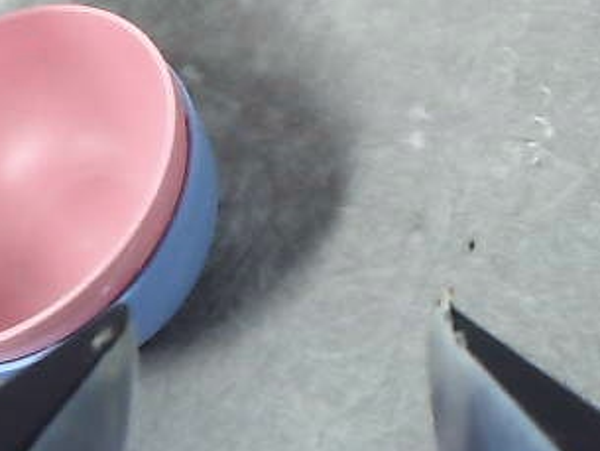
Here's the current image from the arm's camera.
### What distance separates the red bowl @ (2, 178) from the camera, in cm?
About 41.4 cm.

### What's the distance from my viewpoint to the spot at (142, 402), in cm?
I'd estimate 37.7 cm.

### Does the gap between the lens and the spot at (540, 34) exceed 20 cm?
yes

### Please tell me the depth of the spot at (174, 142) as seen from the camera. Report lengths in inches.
The spot at (174, 142) sits about 12.3 in away.

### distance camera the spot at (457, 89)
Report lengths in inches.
Somewhere near 15.2 in.

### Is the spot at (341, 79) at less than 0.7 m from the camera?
yes

